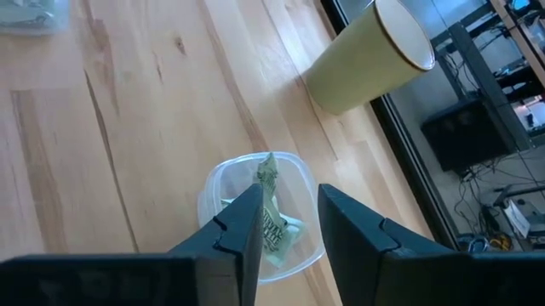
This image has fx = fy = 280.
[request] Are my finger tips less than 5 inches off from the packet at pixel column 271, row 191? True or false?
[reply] True
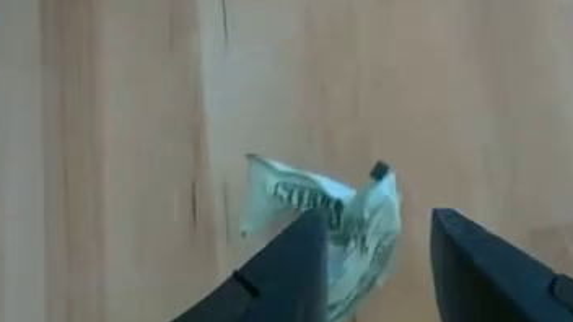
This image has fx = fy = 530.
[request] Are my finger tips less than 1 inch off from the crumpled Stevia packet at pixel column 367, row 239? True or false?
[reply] False
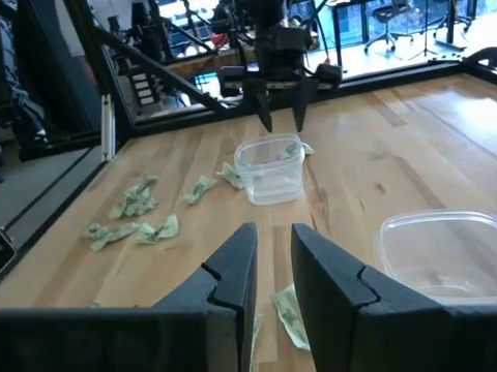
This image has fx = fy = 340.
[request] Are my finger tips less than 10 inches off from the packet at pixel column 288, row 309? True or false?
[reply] True
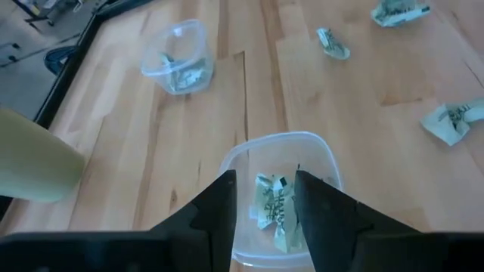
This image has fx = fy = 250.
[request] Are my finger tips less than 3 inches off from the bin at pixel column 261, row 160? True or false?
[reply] False
